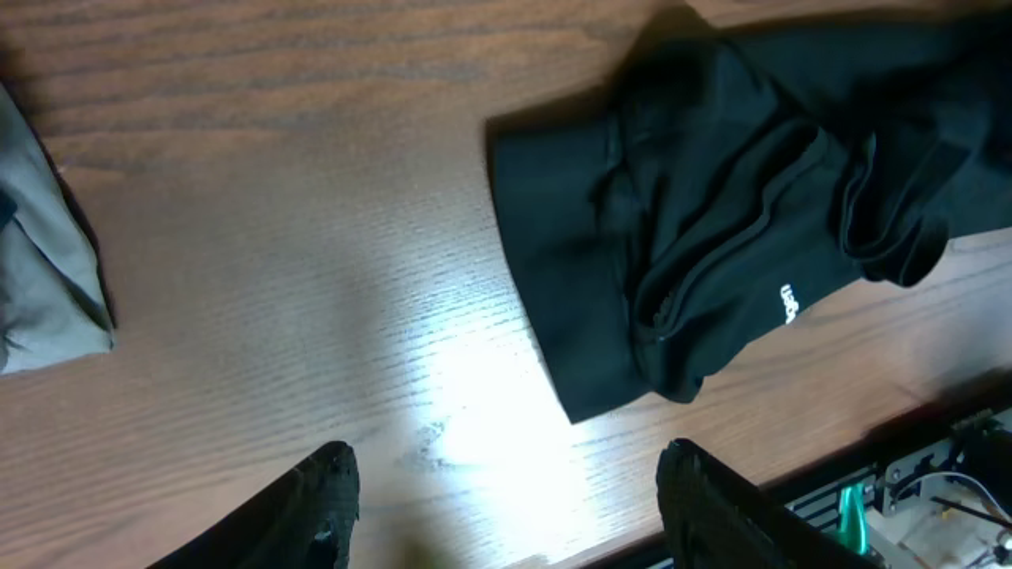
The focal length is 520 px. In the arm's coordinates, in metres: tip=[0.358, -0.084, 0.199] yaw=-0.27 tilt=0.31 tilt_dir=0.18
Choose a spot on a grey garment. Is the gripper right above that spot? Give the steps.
Grey garment: pixel (54, 313)
Spot straight below the gripper: (401, 229)
Offset right in the picture: about -0.159 m
Offset up in the picture: about -0.025 m
Picture right, in the arm's axes = (cos(yaw), sin(yaw)) = (cos(-0.27), sin(-0.27)) = (0.964, -0.267)
Picture up, in the arm's axes = (-sin(yaw), cos(yaw)) = (0.267, 0.964)
Move = offset right * picture right + offset up * picture up = -0.159 * (0.964, -0.267) + (-0.025) * (0.267, 0.964) = (-0.160, 0.018) m
New position = tip + move = (0.358, -0.084) + (-0.160, 0.018) = (0.198, -0.066) m
Length of the move = sqrt((-0.160)^2 + 0.018^2) = 0.161 m
Lined up (within 0.02 m)? 0.161 >= 0.02, so no
